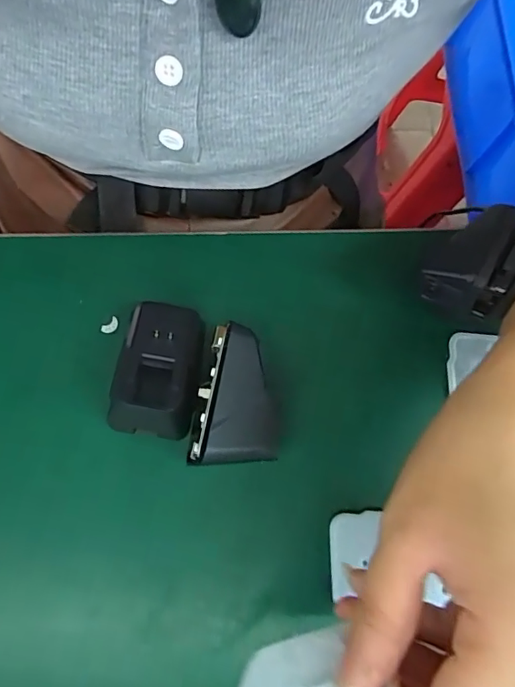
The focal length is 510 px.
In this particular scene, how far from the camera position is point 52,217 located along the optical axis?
0.329 m

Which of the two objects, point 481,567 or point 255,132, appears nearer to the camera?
point 481,567

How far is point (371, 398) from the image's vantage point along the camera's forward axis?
0.958ft

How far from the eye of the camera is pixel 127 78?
7.96 inches

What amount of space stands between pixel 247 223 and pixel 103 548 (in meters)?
0.207

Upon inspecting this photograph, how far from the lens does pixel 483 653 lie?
0.156 metres

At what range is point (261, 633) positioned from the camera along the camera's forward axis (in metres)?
0.250

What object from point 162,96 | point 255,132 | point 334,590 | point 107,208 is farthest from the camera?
point 107,208

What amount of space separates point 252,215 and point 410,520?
8.29 inches

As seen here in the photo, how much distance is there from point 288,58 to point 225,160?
0.057 metres

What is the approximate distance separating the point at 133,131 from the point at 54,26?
0.166 ft

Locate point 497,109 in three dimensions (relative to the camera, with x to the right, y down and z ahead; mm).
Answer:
(243, -241, 524)

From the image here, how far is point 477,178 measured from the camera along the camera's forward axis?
57.2 centimetres

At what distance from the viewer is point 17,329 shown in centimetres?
28.9

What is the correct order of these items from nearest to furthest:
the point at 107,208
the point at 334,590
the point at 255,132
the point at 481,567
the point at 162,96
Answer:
the point at 481,567 → the point at 162,96 → the point at 255,132 → the point at 334,590 → the point at 107,208

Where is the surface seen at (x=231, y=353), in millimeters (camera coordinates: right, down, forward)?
(-13, 3, 242)

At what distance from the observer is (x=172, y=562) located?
10.45 inches

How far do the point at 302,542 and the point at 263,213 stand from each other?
195 mm

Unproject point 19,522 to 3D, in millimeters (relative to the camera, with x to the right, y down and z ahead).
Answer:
(-122, 90, 262)

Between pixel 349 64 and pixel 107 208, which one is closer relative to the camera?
pixel 349 64

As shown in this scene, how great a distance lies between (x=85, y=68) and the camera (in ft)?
0.653

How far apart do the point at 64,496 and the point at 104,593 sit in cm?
5.1

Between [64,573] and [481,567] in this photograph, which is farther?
[64,573]
